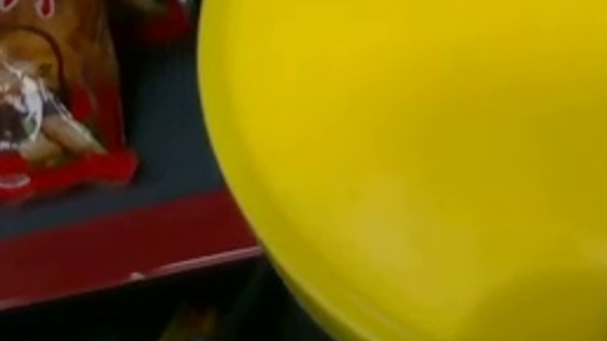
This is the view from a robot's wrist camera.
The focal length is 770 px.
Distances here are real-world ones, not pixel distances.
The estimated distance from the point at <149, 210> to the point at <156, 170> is 0.026 metres.
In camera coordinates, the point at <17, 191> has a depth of 0.498 metres.
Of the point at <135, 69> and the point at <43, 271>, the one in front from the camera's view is the point at <43, 271>.
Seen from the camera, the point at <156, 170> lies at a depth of 0.466 metres.
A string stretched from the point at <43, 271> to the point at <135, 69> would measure 0.157 metres.
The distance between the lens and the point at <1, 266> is 0.494 metres.
